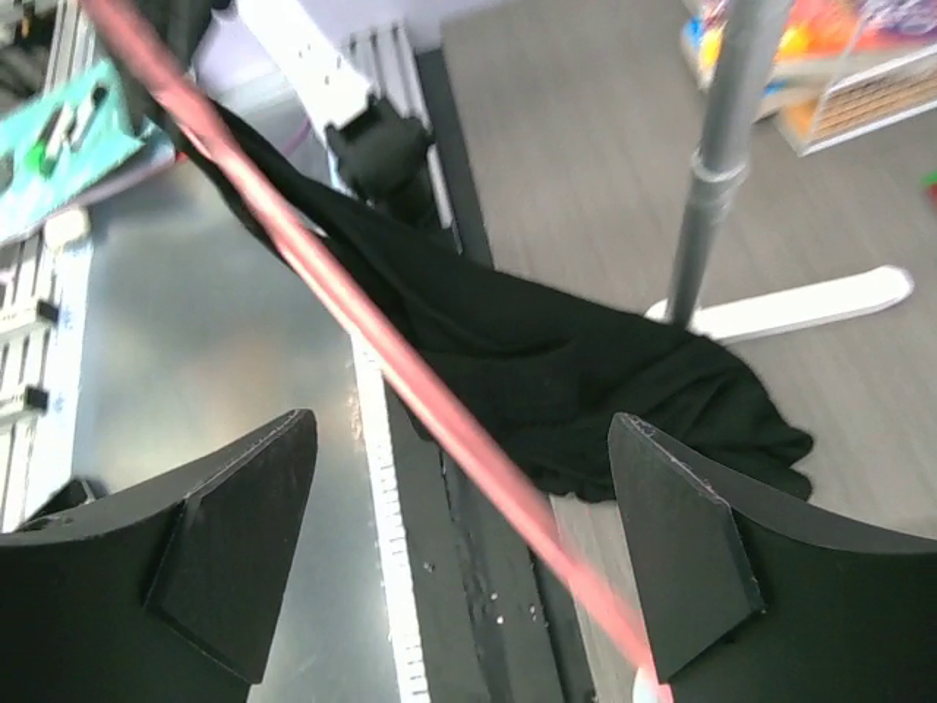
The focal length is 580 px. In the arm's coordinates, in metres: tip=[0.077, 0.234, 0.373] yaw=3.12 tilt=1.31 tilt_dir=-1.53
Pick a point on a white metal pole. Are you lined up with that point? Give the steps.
White metal pole: pixel (718, 163)
Spot straight below the gripper: (563, 551)
Offset right in the image ≈ 0.103 m
Offset up in the image ≈ 0.150 m
Image right, in the arm's axes = (cos(yaw), sin(yaw)) = (cos(3.12), sin(3.12)) = (-1.000, 0.022)
Image up, in the arm's axes = (-sin(yaw), cos(yaw)) = (-0.022, -1.000)
Move = offset right · image right + offset up · image up = 0.103 · (-1.000, 0.022) + 0.150 · (-0.022, -1.000) = (-0.106, -0.148) m
Goal = tip + move = (0.077, 0.234) + (-0.106, -0.148) = (-0.029, 0.086) m
Length of the move = √((-0.106)² + (-0.148)²) = 0.182 m
Lined up (within 0.02 m)? 0.182 ≥ 0.02, so no
